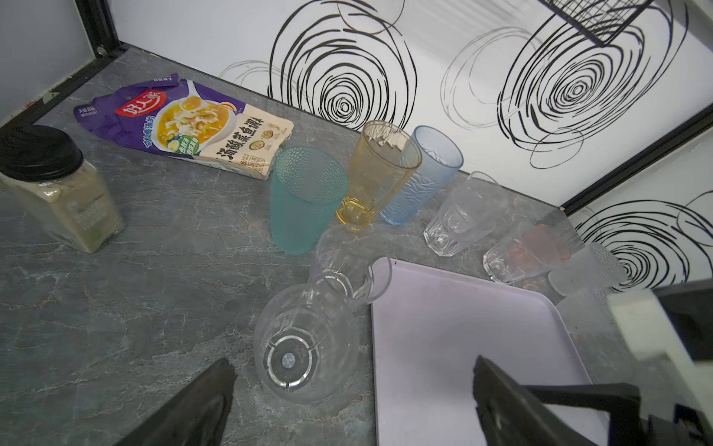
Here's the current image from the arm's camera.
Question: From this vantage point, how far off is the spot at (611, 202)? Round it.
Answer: ~71 cm

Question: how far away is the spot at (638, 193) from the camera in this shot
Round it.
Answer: ~66 cm

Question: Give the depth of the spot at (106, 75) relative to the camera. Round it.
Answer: ~37 cm

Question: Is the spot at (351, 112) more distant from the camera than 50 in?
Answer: no

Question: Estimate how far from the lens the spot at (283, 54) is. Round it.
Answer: ~49 cm

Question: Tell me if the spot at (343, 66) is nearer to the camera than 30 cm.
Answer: no

